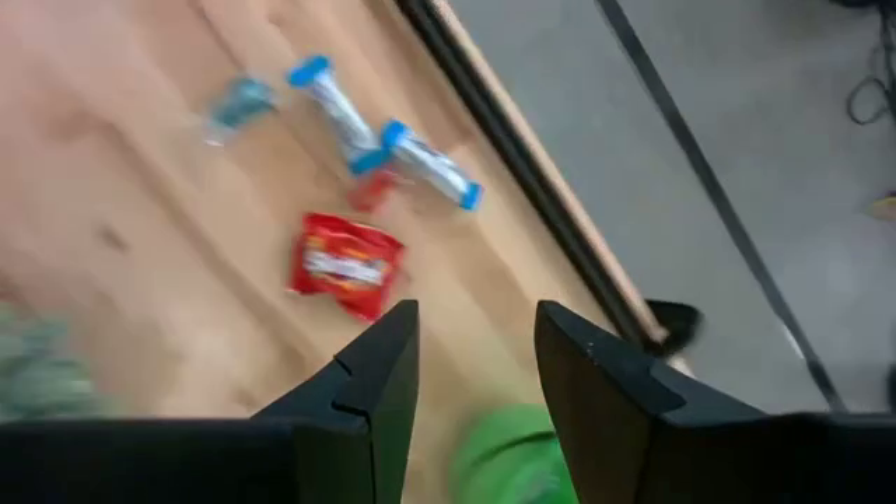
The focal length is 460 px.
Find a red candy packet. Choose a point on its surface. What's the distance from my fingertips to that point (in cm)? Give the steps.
Where the fingertips would meet: at (489, 326), depth: about 10.9 cm
Red candy packet: at (346, 254), depth: about 33.8 cm
Ahead = object depth - fingertip depth = 33.8 - 10.9 = 22.9 cm
Right of the fingertips: about -8.4 cm
Down from the fingertips: about -1.5 cm
Total distance = sqrt(ahead^2 + right^2 + down^2) = sqrt(22.9^2 + (-8.4)^2 + (-1.5)^2) = 24.4 cm
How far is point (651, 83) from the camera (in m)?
1.55
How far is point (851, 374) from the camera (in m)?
1.81
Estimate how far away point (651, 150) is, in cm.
153.0
